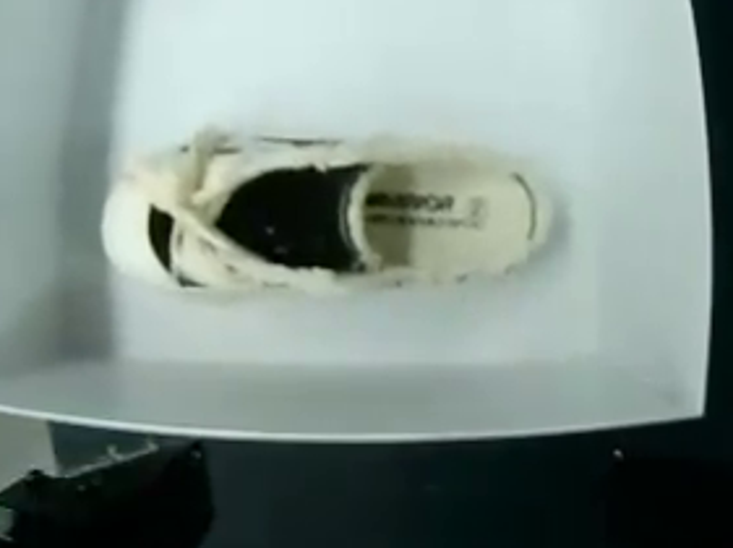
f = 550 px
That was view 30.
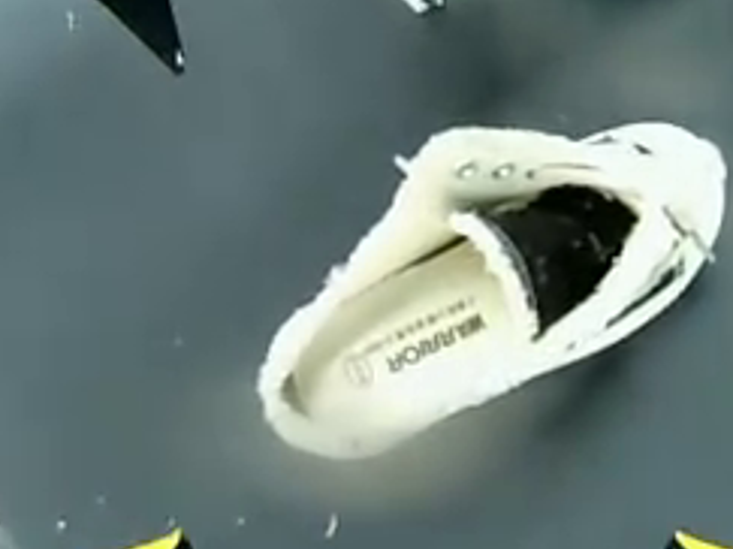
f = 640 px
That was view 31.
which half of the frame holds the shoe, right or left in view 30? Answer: left
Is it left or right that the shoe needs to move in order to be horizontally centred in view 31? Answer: left
